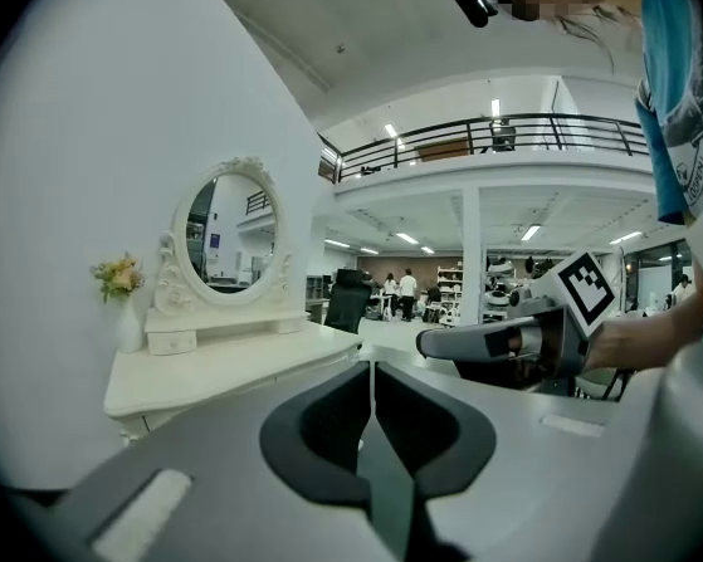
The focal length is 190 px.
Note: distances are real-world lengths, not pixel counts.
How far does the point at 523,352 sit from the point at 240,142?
1181 mm

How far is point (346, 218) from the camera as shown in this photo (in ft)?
13.995

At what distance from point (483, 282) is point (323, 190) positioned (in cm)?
306.4

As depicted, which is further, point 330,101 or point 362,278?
point 330,101

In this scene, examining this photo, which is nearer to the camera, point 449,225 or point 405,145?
point 405,145

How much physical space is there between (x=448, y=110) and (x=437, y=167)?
7.776ft

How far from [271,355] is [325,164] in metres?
3.806

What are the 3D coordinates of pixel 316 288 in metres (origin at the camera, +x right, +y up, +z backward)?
(-0.754, -0.162, -4.050)

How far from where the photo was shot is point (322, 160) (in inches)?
133.24

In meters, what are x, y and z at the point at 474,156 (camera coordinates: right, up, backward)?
(1.684, 1.741, -2.030)

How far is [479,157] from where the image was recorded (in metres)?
1.989

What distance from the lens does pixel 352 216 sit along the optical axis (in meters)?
4.193

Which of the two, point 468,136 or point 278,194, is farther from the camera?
point 468,136

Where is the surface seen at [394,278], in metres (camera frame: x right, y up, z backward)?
(1.222, 0.070, -5.350)

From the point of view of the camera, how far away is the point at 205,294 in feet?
2.317

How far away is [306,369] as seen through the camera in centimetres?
67.7

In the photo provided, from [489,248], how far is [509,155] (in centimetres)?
134.0

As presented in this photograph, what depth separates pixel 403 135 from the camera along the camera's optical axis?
2.943m

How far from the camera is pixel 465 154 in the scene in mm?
2313

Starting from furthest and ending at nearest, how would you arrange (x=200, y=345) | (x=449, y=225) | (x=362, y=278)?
1. (x=449, y=225)
2. (x=362, y=278)
3. (x=200, y=345)

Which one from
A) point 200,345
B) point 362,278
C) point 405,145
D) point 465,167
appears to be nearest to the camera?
point 200,345

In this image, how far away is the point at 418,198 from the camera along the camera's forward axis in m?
2.799

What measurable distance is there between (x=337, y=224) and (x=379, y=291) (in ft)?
6.969
